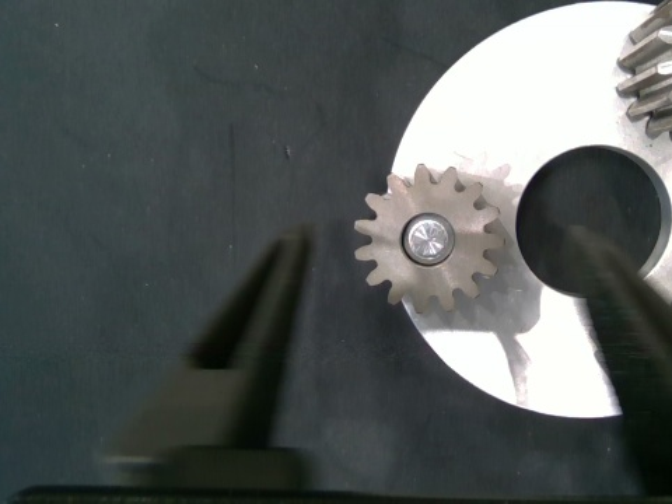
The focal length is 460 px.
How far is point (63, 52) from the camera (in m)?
0.160
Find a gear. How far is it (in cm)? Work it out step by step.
Pixel: (431, 238)
Endpoints: (426, 168), (431, 295)
Apparent size = √((431 - 426)² + (295 - 168)²) = 127 px
True size ≈ 3.7 cm
Depth = focal length · true size / apparent size = 460 · 3.7 / 127 = 13.4 cm
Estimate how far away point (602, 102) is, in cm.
14.4
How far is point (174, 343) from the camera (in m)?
0.174
